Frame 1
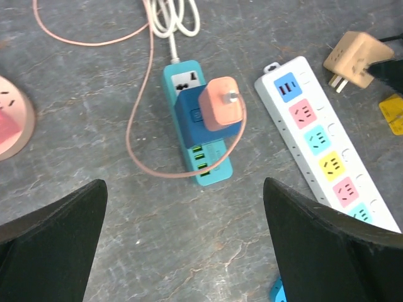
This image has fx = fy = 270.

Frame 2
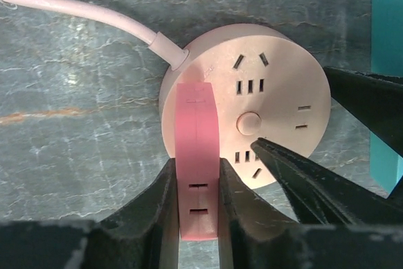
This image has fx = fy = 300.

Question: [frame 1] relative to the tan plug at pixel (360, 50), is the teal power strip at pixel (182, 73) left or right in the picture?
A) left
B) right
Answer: A

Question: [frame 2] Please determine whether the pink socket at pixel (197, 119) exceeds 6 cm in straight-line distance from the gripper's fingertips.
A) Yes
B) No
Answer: B

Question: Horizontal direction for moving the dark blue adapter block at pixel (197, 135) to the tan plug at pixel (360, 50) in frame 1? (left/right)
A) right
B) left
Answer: A

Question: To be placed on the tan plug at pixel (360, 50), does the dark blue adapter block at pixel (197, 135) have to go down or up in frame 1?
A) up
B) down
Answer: A

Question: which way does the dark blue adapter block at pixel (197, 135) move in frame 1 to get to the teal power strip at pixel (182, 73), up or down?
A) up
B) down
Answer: A

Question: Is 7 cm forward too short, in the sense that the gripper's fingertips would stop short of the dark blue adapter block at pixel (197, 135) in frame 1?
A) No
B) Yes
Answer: B

